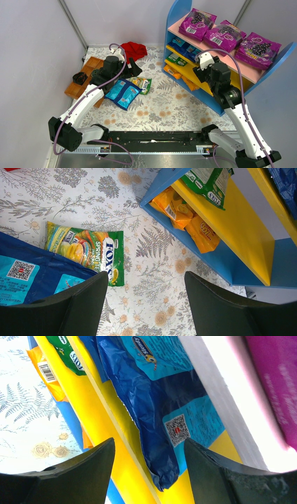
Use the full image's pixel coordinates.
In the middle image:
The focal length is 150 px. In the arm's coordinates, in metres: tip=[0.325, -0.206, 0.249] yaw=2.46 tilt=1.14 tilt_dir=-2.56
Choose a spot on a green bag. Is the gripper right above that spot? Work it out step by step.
Green bag: pixel (87, 250)
Where the gripper would land: (92, 276)
Offset right in the image ≈ -0.020 m
Offset up in the image ≈ 0.055 m
Image right, in the arm's axes = (cos(yaw), sin(yaw)) = (cos(2.46), sin(2.46)) = (-0.777, 0.630)
Image up, in the arm's axes = (-sin(yaw), cos(yaw)) = (-0.630, -0.777)
Move = offset right · image right + offset up · image up = -0.020 · (-0.777, 0.630) + 0.055 · (-0.630, -0.777) = (-0.019, -0.055) m
Goal = tip + move = (0.325, -0.206) + (-0.019, -0.055) = (0.306, -0.261) m
Length of the move = √((-0.019)² + (-0.055)²) = 0.058 m
Lined up (within 0.02 m)? 0.058 ≥ 0.02, so no
